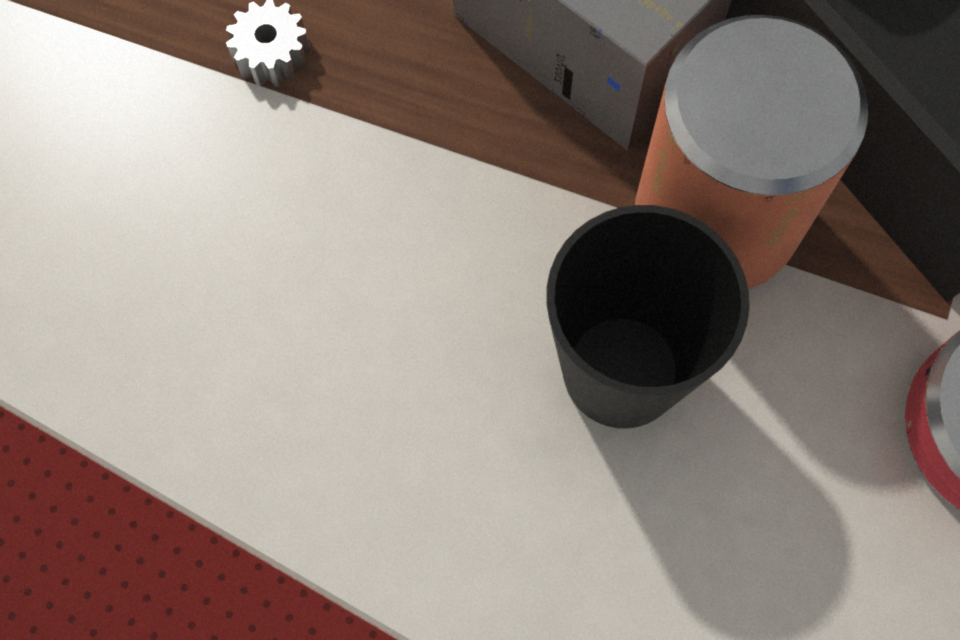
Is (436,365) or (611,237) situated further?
(436,365)

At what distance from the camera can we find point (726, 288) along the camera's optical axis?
0.442m

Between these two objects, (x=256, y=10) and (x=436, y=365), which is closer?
(x=436, y=365)

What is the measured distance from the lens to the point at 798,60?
0.439m

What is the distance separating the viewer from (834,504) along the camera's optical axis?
0.497 m

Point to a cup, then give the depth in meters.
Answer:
(643, 311), 0.510 meters

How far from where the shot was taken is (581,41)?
0.503m

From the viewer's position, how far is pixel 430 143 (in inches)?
21.76

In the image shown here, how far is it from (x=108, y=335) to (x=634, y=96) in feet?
0.820

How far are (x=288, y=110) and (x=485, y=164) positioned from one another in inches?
3.79

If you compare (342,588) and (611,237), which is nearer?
(611,237)

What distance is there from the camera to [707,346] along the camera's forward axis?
1.524 feet

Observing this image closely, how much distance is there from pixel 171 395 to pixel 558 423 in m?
0.167

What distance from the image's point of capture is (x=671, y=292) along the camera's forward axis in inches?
19.08

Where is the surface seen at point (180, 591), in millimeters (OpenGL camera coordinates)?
(-297, -269, -1188)

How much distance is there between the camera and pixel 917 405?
488mm

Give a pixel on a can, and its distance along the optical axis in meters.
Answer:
(755, 135), 0.429 meters

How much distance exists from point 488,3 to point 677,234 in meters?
0.159

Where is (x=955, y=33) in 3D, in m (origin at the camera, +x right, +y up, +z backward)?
(0.224, 0.135, -0.564)
